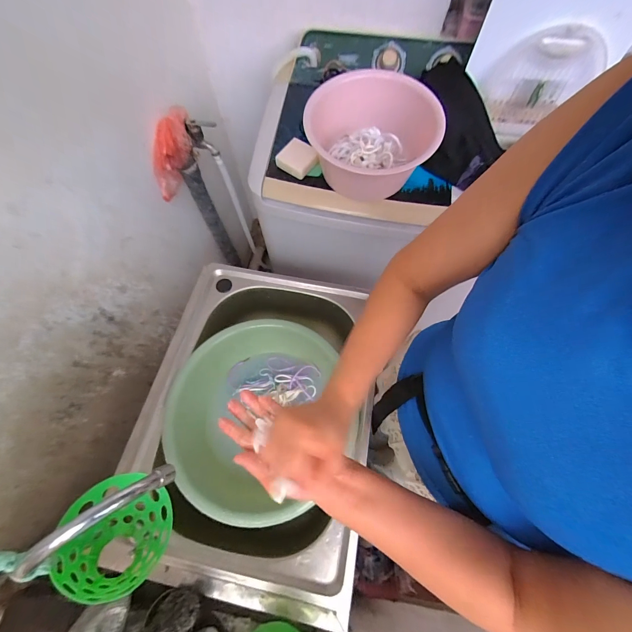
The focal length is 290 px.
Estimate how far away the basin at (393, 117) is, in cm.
61.0
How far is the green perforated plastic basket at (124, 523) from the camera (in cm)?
38.7
